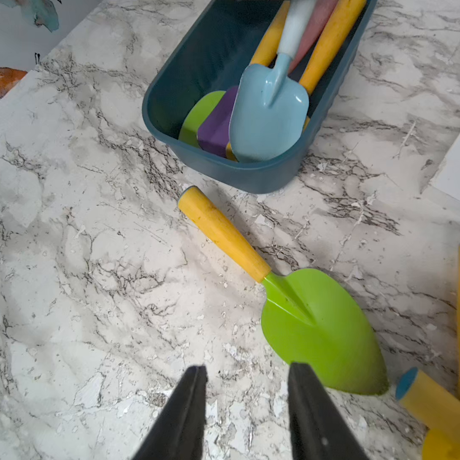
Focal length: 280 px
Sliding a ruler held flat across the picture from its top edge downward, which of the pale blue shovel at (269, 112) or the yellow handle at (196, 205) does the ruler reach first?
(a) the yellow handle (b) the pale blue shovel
b
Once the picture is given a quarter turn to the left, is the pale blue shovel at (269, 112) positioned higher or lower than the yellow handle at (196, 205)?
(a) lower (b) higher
b
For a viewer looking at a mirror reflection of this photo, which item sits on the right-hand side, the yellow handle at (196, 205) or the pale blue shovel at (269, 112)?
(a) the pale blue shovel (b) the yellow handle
b
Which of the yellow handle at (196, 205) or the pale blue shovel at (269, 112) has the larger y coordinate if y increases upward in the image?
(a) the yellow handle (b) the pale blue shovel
b
